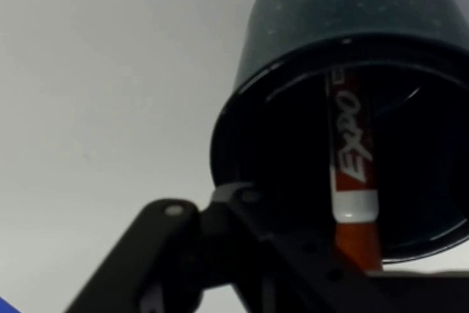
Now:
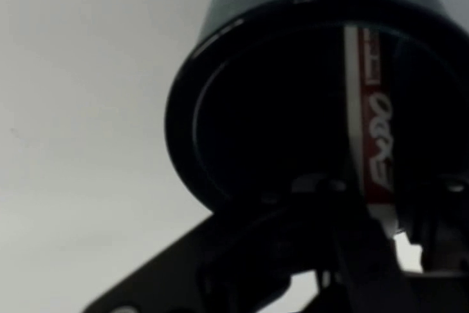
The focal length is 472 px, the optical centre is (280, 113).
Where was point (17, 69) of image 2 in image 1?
[89, 99]
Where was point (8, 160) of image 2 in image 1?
[80, 182]
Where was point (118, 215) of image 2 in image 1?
hidden
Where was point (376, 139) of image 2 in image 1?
moved
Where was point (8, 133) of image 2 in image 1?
[80, 158]
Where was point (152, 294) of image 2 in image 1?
on the gripper
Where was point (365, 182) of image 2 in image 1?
on the gripper
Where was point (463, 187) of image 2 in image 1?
on the gripper
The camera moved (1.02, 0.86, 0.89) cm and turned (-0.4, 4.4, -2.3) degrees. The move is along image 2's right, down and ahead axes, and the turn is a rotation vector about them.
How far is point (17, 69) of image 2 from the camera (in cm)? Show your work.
Match in image 1: (89, 99)
Lens distortion: small
With the camera's turn undone = (89, 99) rotated by (0.4, -4.4, 2.3) degrees = (46, 86)
Disparity in x = 46 − 17 = 29 px
Pixels from centre = 46 − 280 = -234 px
Depth = (focal length × move right − pixels from centre × move ahead) / disparity = (472 × 1.02 − (-234) × 0.89) / 29 = (481.44 − (-208.26)) / 29 = 689.7 / 29 = 23.8 cm
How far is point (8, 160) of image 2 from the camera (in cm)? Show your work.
Match in image 1: (80, 182)
Lens distortion: small
With the camera's turn undone = (80, 182) rotated by (0.4, -4.4, 2.3) degrees = (33, 172)
Disparity in x = 33 − 8 = 25 px
Pixels from centre = 33 − 280 = -247 px
Depth = (focal length × move right − pixels from centre × move ahead) / disparity = (472 × 1.02 − (-247) × 0.89) / 25 = (481.44 − (-219.83)) / 25 = 701.27 / 25 = 28.1 cm
